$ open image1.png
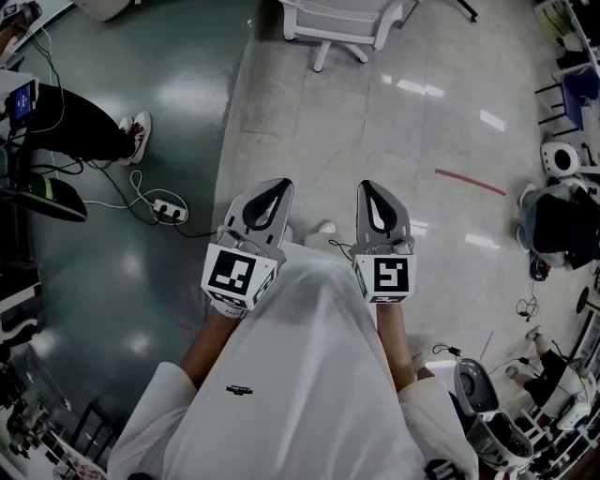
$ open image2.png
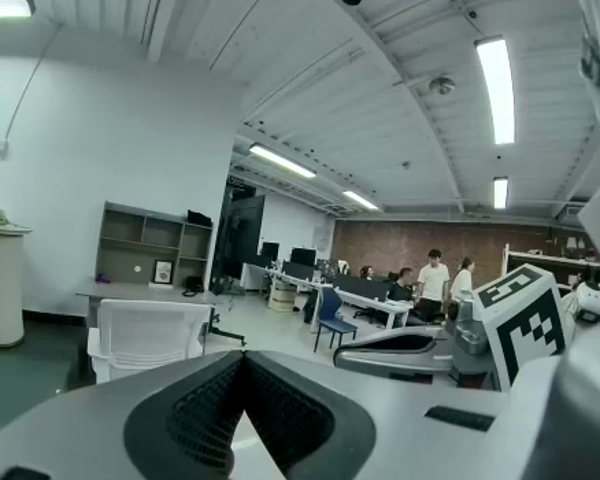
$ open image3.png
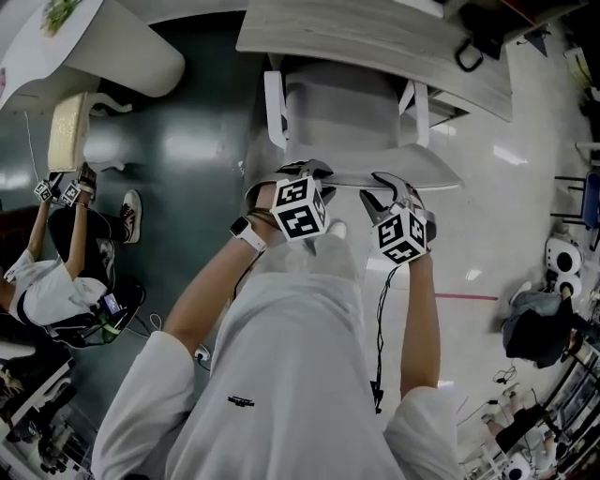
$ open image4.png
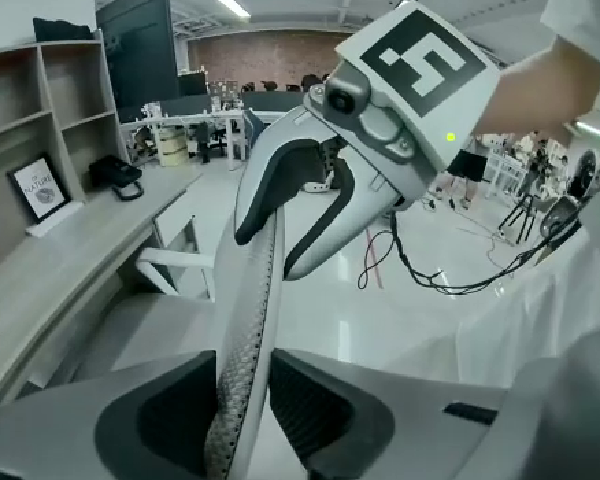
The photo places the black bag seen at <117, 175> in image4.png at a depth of 1.8 feet.
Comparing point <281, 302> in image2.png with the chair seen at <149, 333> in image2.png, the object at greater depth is point <281, 302> in image2.png.
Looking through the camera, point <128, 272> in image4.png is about 2.2 feet away.
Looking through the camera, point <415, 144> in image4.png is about 0.4 feet away.
